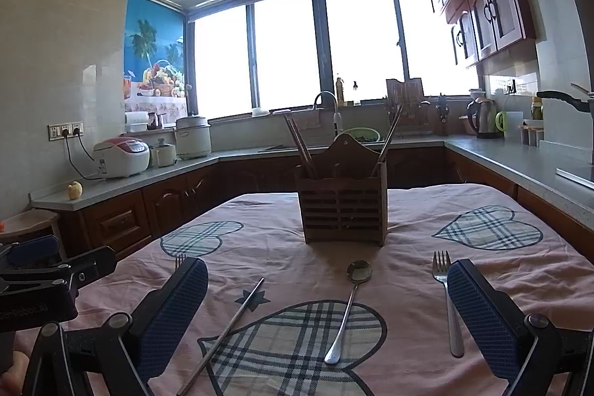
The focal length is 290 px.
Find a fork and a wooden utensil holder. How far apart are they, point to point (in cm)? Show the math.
Fork: pixel (440, 263), depth ≈ 36.7 cm
Wooden utensil holder: pixel (339, 208), depth ≈ 47.9 cm
Gap in the image plane ≈ 15.4 cm
Depth gap = 47.9 − 36.7 = 11.2 cm
Straight-line distance = √(gap in the image plane² + depth gap²) = √(15.4² + 11.2²) = 19.0 cm
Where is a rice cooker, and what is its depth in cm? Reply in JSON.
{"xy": [121, 157], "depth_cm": 120.5}
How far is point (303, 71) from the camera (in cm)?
236.4
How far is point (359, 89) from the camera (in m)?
2.27
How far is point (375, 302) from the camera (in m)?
0.31
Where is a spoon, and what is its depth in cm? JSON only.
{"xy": [360, 269], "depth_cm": 37.1}
